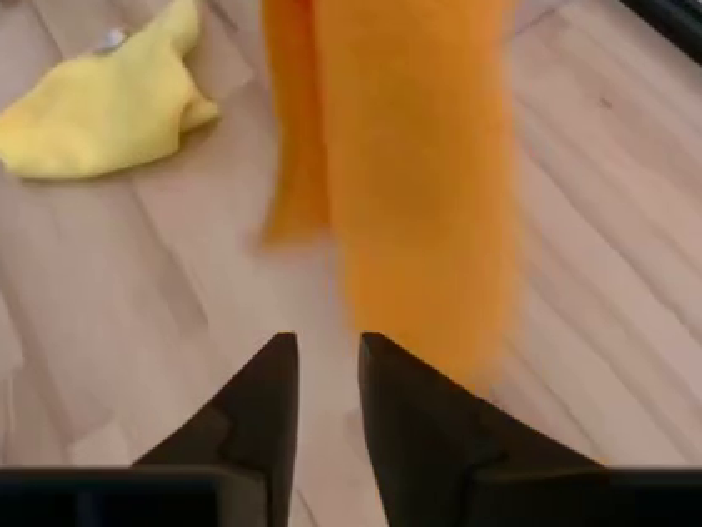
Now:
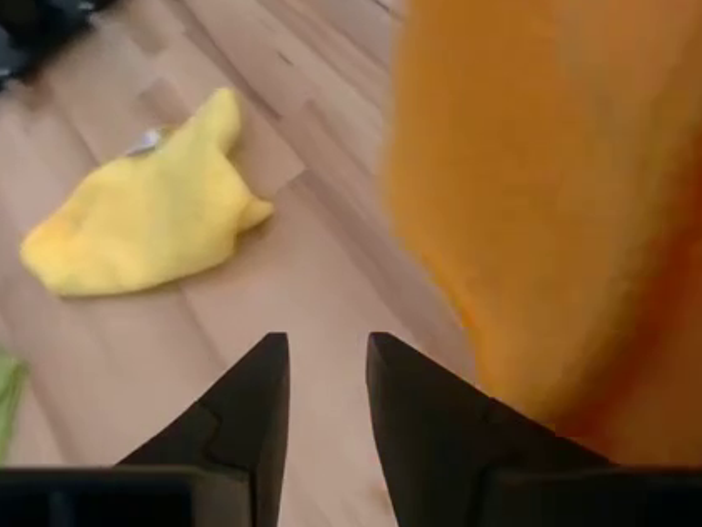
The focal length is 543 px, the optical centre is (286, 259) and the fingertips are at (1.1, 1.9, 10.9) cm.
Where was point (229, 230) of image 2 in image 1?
[176, 126]
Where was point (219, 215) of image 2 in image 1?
[169, 112]
